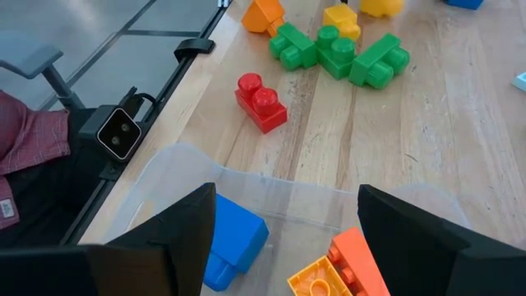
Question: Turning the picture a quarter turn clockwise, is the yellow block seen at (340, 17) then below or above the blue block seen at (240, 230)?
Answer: Below

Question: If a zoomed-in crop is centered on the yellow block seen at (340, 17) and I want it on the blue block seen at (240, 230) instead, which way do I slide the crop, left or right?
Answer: Left

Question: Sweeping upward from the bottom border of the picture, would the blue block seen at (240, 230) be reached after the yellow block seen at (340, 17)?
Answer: No

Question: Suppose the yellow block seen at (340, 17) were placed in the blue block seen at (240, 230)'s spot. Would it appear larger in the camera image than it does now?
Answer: Yes

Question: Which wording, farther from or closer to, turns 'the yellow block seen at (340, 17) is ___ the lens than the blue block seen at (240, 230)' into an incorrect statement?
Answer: Closer to

